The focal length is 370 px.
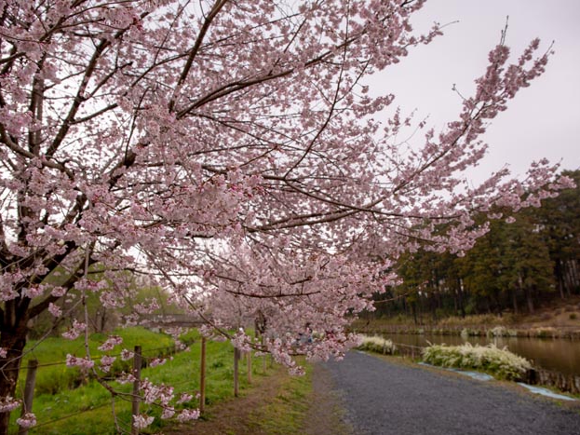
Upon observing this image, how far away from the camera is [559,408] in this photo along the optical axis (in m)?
9.21

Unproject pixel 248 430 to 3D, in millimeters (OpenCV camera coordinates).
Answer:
(-786, 3970, 6819)

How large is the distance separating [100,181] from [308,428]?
6.51m

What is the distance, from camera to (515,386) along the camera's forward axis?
12405 millimetres

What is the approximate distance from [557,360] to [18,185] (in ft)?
67.9

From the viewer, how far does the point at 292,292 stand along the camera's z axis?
4.52 metres

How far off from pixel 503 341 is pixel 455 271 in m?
23.6

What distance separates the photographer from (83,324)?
3.91 meters

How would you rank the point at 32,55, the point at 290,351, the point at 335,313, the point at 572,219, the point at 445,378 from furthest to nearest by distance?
the point at 572,219 > the point at 445,378 > the point at 335,313 > the point at 290,351 > the point at 32,55

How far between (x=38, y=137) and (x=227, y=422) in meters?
6.07

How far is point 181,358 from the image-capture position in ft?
58.7

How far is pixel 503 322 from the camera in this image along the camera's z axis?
123ft

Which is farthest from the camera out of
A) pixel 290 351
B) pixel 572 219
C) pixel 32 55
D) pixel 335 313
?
pixel 572 219

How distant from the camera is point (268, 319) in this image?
13.4 meters

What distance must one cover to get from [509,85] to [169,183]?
12.3 ft

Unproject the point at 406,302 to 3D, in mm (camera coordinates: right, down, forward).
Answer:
(18553, 13556, 59553)

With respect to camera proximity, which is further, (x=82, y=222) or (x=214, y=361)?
(x=214, y=361)

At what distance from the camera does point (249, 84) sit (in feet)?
12.8

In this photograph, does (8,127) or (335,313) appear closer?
(8,127)

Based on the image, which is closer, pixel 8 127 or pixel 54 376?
pixel 8 127

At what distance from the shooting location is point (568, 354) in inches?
710

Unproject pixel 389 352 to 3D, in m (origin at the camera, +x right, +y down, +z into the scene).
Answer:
(6.33, 8.61, 23.71)

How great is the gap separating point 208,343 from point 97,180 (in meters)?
24.8
